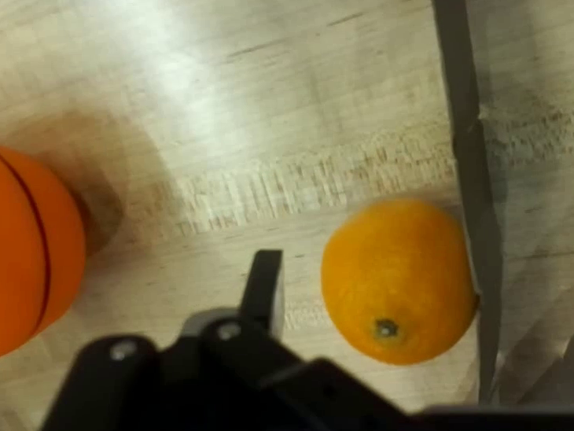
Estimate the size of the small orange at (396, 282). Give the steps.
Physical size ≈ 5.5 cm
Edge pixels: (381, 201), (412, 363)
Size in the image = √((412 - 381)² + (363 - 201)²) = 165 px
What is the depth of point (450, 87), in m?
0.161
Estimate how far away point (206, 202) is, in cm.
24.6
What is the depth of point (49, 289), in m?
0.217
